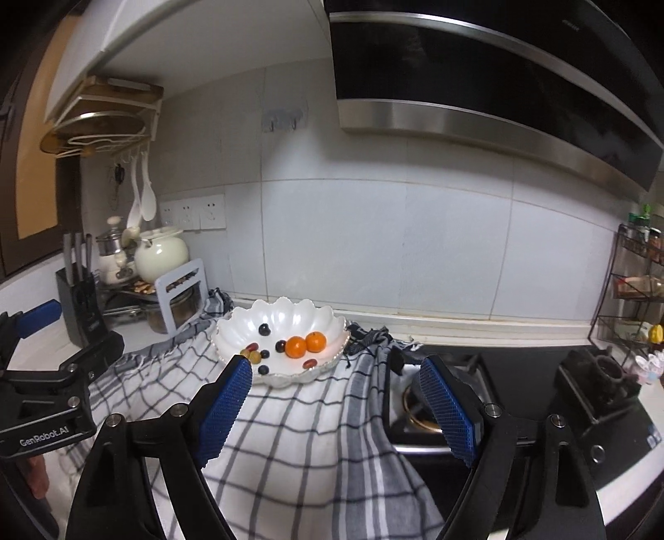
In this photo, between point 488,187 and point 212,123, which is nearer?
point 488,187

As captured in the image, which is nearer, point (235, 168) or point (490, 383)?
point (490, 383)

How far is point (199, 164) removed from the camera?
0.557 metres

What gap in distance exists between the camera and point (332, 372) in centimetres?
47.5

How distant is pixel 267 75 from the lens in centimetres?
44.4

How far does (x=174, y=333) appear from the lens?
1.721 feet

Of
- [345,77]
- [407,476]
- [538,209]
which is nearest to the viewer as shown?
[407,476]

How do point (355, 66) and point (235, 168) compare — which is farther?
point (235, 168)

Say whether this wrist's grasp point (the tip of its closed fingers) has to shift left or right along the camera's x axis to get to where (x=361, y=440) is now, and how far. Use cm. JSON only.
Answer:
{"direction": "right", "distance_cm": 3.6}

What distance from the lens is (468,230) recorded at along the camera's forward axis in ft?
1.684

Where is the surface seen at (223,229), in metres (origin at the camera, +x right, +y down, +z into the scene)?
(-0.295, -0.148, 0.616)

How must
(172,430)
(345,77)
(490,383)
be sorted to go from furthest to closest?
1. (490,383)
2. (345,77)
3. (172,430)

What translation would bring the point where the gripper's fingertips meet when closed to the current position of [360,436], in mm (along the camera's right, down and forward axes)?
(36, 187, 203)

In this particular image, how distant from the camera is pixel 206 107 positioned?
1.614 feet

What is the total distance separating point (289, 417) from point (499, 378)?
1.402 feet

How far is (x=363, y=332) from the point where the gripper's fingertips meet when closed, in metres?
0.465

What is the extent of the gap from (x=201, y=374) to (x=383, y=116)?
1.967ft

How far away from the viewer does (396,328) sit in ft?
2.030

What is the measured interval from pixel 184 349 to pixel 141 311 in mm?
337

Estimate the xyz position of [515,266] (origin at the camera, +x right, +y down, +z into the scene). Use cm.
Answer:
(44.3, -4.8, 51.9)

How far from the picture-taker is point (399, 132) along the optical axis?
1.403ft

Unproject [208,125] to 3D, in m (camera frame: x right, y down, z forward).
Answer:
(-0.334, -0.420, 0.512)

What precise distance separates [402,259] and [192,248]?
22.70 inches

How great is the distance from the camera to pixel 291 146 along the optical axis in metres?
0.512

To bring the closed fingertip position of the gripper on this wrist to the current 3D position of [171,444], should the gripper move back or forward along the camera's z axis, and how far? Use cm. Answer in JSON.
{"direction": "back", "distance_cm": 7.4}

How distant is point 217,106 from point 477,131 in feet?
2.000

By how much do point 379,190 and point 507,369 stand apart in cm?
49.2
